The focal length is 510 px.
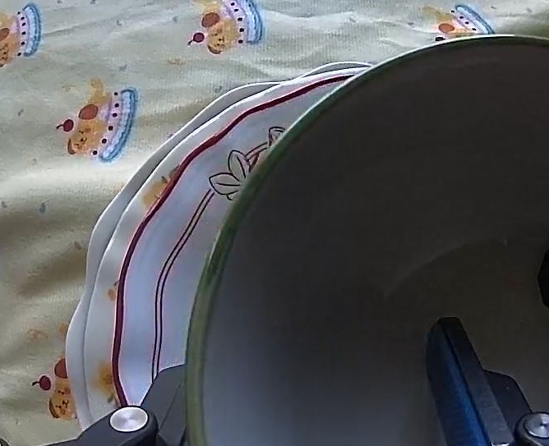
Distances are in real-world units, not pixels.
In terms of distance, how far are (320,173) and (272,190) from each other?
13 mm

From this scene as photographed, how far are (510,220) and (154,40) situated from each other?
0.185 m

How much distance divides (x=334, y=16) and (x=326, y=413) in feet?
0.631

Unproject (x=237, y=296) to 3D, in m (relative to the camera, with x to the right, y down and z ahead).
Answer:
(-0.006, 0.012, 0.083)

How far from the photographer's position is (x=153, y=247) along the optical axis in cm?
15.0

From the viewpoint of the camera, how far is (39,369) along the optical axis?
0.188 metres

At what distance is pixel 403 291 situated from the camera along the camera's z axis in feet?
0.405

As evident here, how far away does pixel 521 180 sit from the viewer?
11.2cm

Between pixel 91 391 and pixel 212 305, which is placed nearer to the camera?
pixel 212 305

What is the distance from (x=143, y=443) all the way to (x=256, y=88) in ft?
0.551

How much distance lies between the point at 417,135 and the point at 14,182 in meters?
0.183

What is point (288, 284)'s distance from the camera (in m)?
0.098

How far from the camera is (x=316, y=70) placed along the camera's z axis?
8.60 inches

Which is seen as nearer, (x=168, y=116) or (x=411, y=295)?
(x=411, y=295)

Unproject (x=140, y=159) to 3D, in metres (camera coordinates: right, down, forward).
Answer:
(-0.058, -0.026, 0.212)

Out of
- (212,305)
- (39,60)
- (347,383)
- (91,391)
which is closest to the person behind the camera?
(212,305)

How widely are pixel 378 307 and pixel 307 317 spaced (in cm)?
2.4

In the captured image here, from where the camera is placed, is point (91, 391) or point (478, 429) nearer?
point (478, 429)

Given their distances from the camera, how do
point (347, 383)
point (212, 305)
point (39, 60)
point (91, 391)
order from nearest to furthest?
point (212, 305) < point (347, 383) < point (91, 391) < point (39, 60)

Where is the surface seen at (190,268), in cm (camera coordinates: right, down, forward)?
(-2.6, 1.4, 15.4)

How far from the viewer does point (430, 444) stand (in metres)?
0.113

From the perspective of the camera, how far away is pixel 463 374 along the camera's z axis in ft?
0.314

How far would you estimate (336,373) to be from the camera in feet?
0.369
